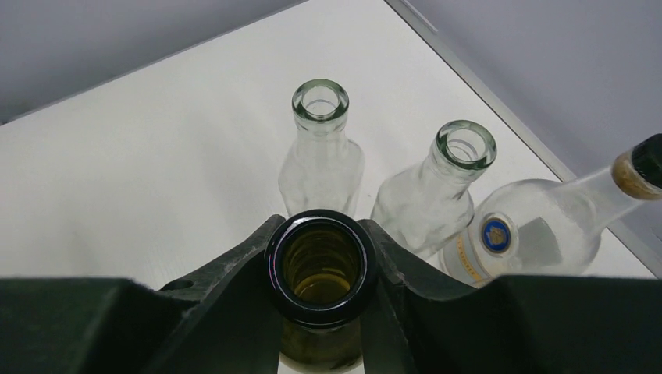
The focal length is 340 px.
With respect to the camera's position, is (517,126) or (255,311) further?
(517,126)

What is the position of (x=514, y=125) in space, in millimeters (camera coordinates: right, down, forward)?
(264, -86, 474)

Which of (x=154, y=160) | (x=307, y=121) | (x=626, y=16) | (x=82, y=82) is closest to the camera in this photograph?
(x=307, y=121)

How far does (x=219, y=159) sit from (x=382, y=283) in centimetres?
39.7

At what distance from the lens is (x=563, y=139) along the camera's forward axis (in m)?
0.450

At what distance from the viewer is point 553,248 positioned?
0.232m

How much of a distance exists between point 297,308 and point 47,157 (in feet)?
1.710

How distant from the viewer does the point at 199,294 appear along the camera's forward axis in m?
0.067

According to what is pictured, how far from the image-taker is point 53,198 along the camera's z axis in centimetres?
42.6

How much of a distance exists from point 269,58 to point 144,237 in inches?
12.39

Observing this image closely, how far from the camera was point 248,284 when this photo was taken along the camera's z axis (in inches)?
3.16

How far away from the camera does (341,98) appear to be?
6.85 inches

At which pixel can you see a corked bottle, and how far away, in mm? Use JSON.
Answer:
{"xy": [546, 226], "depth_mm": 230}

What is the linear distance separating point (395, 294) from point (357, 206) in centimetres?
34.6

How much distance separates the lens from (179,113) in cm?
48.0

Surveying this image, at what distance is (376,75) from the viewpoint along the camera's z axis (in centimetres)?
50.6

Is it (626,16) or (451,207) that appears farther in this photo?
(626,16)

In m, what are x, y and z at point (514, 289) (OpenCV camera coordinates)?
(0.019, 0.010, 0.034)
